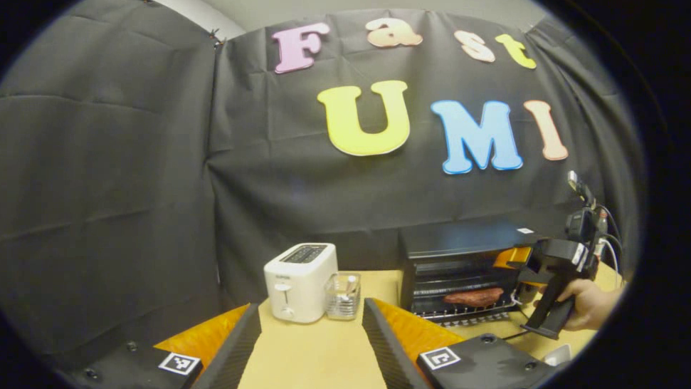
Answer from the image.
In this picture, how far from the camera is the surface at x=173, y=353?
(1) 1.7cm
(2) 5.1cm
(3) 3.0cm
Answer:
2
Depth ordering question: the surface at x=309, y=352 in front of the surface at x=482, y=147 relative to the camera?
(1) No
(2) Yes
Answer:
2
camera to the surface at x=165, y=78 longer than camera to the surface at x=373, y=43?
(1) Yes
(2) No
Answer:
2
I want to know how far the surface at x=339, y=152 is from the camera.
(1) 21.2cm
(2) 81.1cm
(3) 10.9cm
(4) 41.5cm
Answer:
2
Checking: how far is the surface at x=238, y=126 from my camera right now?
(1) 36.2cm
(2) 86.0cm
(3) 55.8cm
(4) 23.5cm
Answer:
2
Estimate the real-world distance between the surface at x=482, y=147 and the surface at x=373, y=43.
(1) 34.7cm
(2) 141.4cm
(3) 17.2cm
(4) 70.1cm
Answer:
4
